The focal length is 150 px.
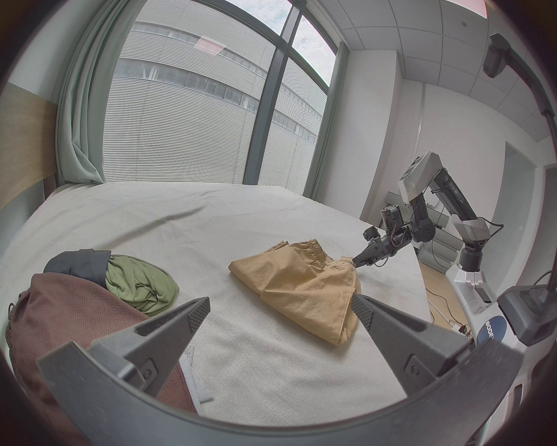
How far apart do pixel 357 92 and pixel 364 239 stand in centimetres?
218.9

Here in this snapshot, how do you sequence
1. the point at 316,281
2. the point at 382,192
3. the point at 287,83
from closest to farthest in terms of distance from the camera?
the point at 316,281
the point at 287,83
the point at 382,192

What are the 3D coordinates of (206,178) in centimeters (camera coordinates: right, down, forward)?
(-61.5, -37.9, 119.6)

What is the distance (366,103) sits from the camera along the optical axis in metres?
1.543

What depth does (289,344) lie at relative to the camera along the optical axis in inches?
7.73

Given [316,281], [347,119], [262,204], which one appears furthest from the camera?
[347,119]

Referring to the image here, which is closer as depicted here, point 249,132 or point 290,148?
point 249,132

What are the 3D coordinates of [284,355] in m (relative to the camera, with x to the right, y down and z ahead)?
(0.010, 0.193, 0.178)

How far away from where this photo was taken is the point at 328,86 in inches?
68.68

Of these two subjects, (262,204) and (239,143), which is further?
(239,143)

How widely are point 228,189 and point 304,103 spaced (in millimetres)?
1536

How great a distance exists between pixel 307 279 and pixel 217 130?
1.313 m

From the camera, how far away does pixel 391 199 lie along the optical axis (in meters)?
1.900

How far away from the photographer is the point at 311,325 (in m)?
0.208

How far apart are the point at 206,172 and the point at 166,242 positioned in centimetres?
102.0

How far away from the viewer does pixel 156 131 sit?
753 millimetres

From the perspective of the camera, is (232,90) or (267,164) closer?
(232,90)

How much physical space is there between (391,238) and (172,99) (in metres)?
1.420

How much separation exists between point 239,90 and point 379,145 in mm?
1740

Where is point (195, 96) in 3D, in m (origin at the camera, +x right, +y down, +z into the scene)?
(-0.617, -0.944, 0.842)

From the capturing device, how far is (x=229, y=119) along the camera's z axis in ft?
3.714

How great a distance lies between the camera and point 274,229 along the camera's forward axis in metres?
0.579

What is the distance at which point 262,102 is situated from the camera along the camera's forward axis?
4.126 ft
